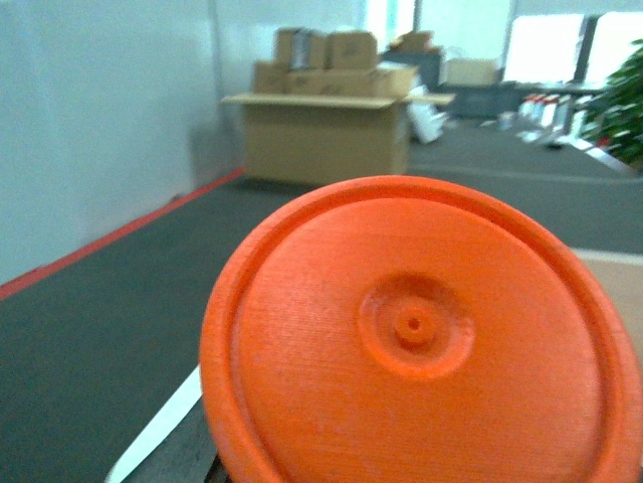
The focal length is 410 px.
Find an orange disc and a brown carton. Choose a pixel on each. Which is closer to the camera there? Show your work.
Orange disc: at (403, 331), depth ≈ 7.3 cm
Brown carton: at (354, 49), depth ≈ 109.6 cm
Depths: 7.3 < 109.6
Answer: orange disc
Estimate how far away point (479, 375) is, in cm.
6.9
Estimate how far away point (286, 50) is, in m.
1.130
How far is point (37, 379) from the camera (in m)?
0.474
